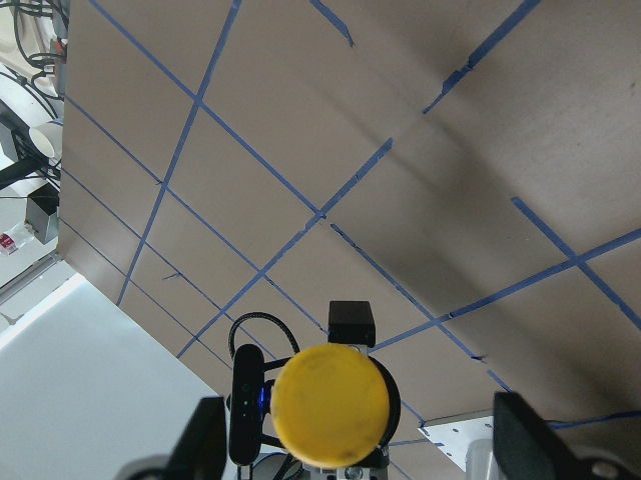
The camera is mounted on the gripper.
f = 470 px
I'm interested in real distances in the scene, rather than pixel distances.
Euclidean distance the spot at (439, 424) to the spot at (451, 370): 16.3 cm
depth of the spot at (328, 74): 52.6 cm
the spot at (549, 24) depth: 38.7 cm
the spot at (451, 370) depth from viewpoint: 75.1 cm
the spot at (562, 443) camera depth: 11.4 cm
the spot at (163, 72) ↔ the spot at (562, 443) distance: 67.6 cm
camera depth of the spot at (173, 246): 96.9 cm
the spot at (439, 424) depth from viewpoint: 85.2 cm
